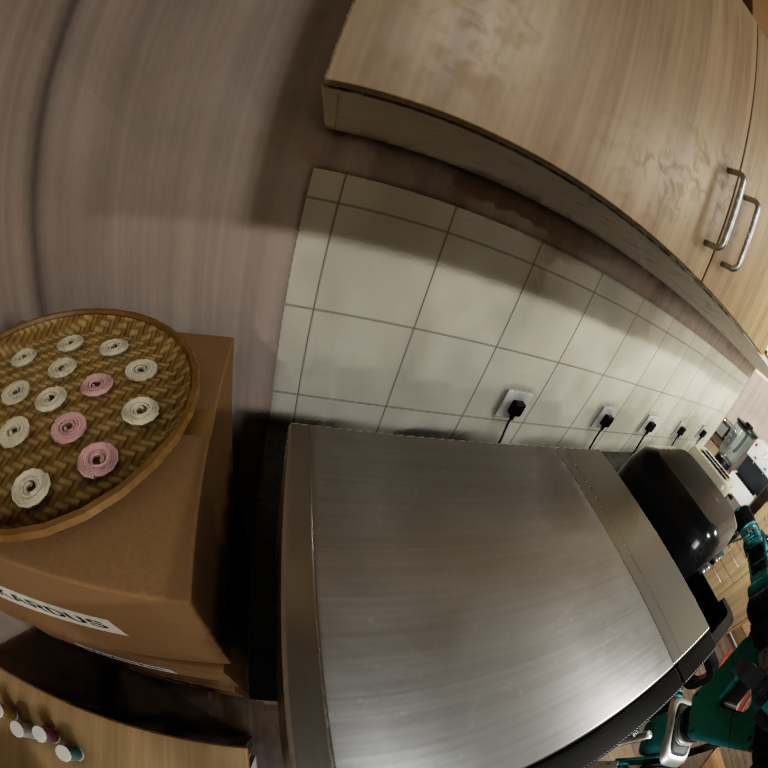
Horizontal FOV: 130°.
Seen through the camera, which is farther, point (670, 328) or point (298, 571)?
point (670, 328)

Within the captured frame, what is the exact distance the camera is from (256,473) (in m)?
0.846

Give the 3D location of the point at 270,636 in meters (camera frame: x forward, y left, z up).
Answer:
(0.374, 0.163, -0.362)

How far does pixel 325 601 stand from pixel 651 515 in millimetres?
584

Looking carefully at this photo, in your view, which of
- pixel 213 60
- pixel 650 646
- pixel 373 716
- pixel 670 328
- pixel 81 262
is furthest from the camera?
pixel 670 328

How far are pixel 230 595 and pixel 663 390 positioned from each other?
4.781 ft

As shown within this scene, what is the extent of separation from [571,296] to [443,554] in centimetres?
65.2

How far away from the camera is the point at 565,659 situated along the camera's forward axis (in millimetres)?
188

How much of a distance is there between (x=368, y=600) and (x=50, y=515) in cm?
31.7

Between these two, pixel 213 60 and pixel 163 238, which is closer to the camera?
pixel 213 60

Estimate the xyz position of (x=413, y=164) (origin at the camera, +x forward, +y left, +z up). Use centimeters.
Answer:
(48.6, -4.9, 36.8)

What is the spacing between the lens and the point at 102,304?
515mm

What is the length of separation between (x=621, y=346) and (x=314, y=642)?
3.193 ft

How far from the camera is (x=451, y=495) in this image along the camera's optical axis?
32.5 cm

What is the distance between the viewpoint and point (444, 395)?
779 millimetres

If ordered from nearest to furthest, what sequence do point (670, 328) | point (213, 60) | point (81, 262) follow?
point (213, 60) < point (81, 262) < point (670, 328)

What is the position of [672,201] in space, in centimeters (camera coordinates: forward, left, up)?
(26.6, -35.4, 22.4)

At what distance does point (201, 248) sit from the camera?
1.666 ft

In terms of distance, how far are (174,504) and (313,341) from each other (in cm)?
42.7

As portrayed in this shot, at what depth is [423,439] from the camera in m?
0.388

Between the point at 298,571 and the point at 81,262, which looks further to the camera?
the point at 81,262

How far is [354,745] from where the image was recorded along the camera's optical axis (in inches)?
4.71

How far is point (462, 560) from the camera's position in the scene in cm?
26.2
